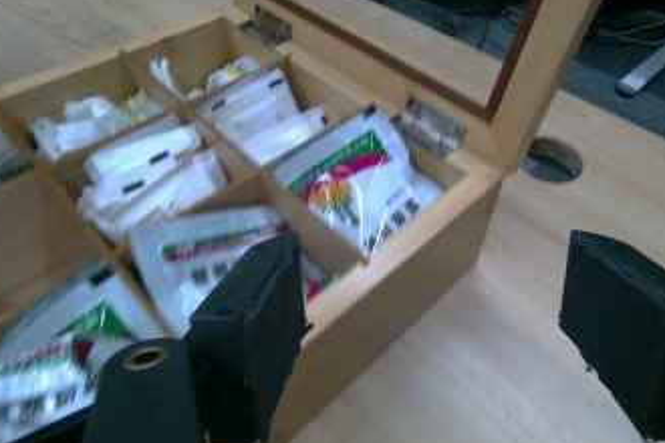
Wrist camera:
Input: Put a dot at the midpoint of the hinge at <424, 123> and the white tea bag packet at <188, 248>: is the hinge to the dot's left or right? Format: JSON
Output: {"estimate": "right"}
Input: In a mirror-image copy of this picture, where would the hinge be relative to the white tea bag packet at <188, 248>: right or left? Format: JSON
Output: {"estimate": "left"}
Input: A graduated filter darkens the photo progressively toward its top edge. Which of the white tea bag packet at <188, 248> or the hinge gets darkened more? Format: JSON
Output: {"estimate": "the hinge"}
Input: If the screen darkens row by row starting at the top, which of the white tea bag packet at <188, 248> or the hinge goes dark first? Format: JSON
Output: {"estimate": "the hinge"}
